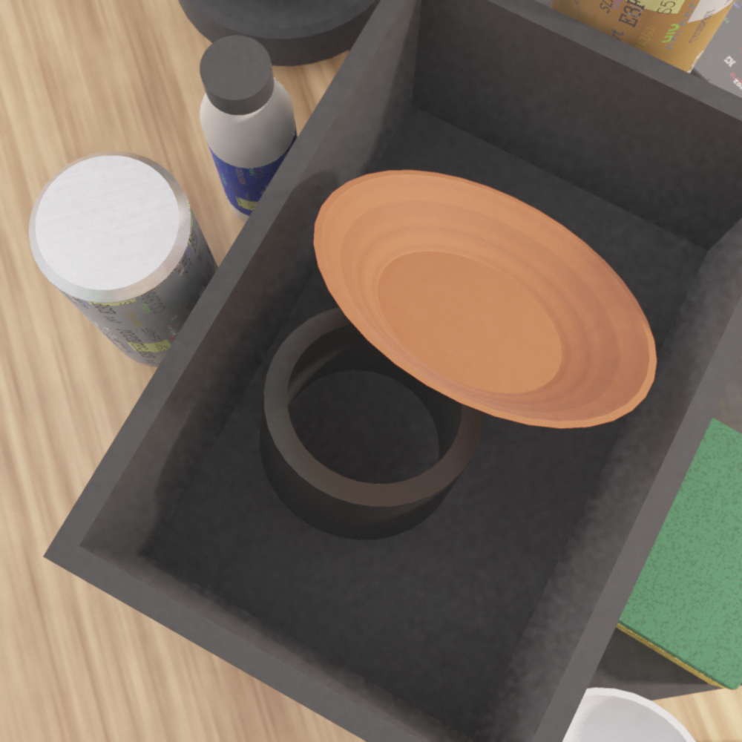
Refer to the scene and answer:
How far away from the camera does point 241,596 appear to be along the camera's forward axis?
463 millimetres

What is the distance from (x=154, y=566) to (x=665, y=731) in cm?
24.7

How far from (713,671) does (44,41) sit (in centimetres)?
48.4

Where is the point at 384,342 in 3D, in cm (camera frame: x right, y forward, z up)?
(0.5, 33.2, 1.0)

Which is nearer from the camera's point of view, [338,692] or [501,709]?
[338,692]

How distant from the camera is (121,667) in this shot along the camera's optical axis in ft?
1.50

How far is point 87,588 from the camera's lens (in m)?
0.47

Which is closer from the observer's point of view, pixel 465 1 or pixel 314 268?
pixel 465 1

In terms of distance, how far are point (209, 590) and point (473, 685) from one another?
136 mm

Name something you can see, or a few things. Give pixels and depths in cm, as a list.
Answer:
- can [122, 249]: 37.8 cm
- bottle [244, 119]: 40.6 cm

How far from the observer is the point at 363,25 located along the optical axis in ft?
1.70

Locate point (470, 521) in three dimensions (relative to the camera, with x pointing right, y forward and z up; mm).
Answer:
(50, 472, -76)

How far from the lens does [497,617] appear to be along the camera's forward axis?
18.19 inches

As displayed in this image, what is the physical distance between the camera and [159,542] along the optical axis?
46.9 centimetres

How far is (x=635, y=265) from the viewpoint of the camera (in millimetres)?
504

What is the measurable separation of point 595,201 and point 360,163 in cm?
13.2

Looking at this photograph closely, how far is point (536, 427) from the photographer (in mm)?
484

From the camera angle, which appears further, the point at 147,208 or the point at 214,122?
the point at 214,122
